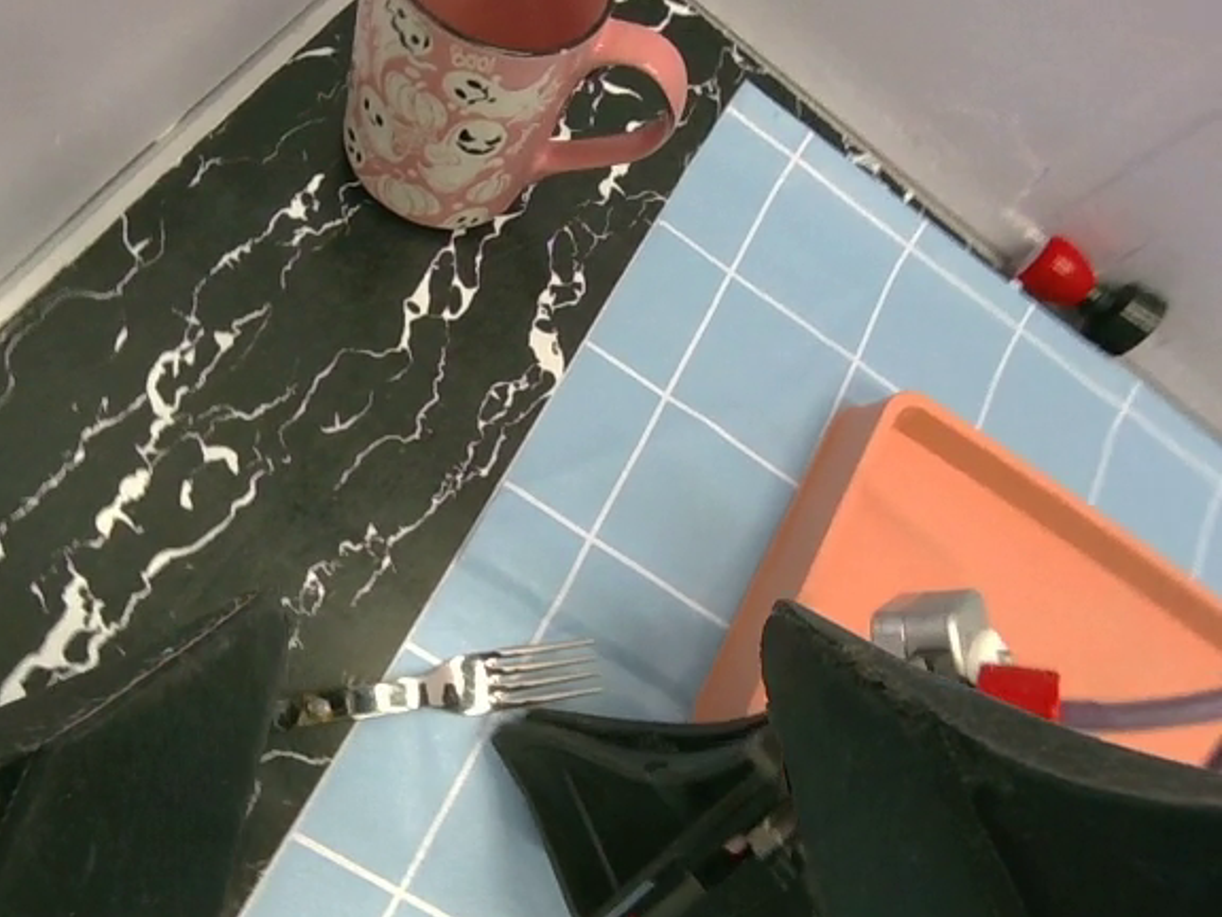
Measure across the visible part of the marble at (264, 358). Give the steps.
Real span ~ 19.8 cm
Edges: (125, 212), (452, 555)
Span in the image = sqrt((452 - 125)**2 + (555 - 212)**2) = 474 px
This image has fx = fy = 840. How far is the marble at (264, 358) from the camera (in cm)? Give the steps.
Depth = focal length * real span / span in the image = 840 * 19.8 / 474 = 35.1 cm
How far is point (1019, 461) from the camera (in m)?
0.411
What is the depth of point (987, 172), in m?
0.473
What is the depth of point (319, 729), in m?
0.321
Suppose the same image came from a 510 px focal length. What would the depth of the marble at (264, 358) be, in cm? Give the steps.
Depth = focal length * real span / span in the image = 510 * 19.8 / 474 = 21.3 cm
